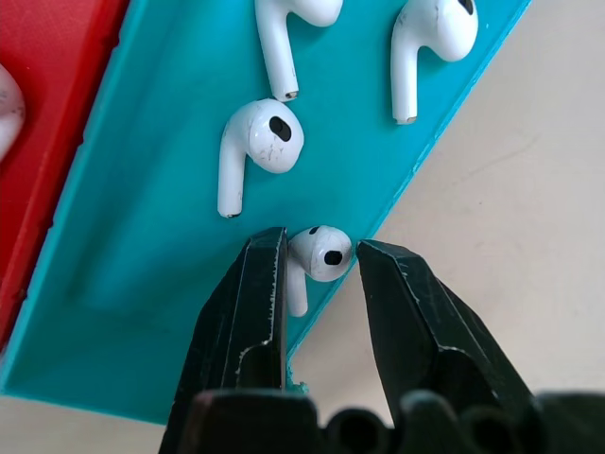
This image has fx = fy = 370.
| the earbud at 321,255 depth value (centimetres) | 9.4 |
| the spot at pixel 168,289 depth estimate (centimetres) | 10.0 |
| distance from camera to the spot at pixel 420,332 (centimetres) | 6.4 |
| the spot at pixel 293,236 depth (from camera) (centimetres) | 10.2 |
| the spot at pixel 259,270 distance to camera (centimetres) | 7.3 |
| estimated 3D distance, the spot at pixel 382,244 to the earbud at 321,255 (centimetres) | 1.5 |
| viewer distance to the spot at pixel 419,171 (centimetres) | 10.6 |
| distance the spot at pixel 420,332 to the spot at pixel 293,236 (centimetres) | 4.6 |
